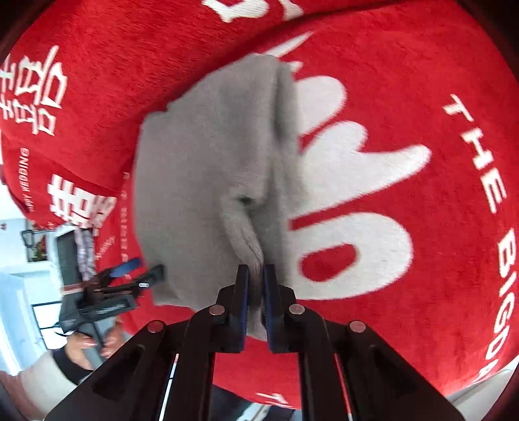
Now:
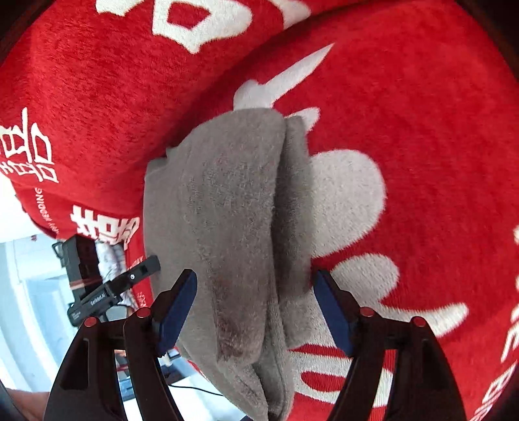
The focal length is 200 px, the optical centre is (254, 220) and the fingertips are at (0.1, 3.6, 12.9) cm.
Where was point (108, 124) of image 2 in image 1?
[137, 65]
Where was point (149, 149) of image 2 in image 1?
[161, 95]
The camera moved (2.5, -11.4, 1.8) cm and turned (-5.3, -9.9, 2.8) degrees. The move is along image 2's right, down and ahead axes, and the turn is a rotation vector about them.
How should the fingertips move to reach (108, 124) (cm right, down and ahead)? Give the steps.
Match in image 1: (137, 65)
Lens distortion: too large to triangulate
Depth by eye ≈ 16.0 cm
Right of the camera ≈ -16.3 cm
Down from the camera ≈ -10.8 cm
From the fingertips = (right, down, depth) − fingertips = (-16.3, -10.8, 16.0) − (0.1, 3.6, 12.9) = (-16.4, -14.4, 3.1) cm
Between the fingers? no
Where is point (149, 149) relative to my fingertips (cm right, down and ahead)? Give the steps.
Match in image 1: (161, 95)
Lens distortion: too large to triangulate
Depth by eye ≈ 22.6 cm
Right of the camera ≈ -13.8 cm
Down from the camera ≈ -9.5 cm
From the fingertips = (right, down, depth) − fingertips = (-13.8, -9.5, 22.6) − (0.1, 3.6, 12.9) = (-13.9, -13.1, 9.7) cm
Between the fingers? no
